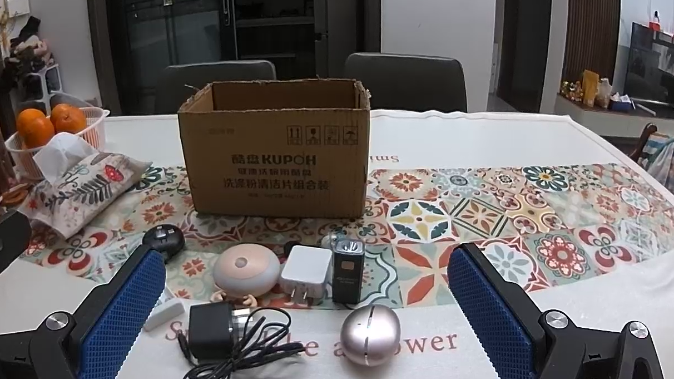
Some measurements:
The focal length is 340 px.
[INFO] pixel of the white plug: (304, 269)
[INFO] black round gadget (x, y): (164, 240)
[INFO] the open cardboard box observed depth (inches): 16
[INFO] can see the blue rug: No
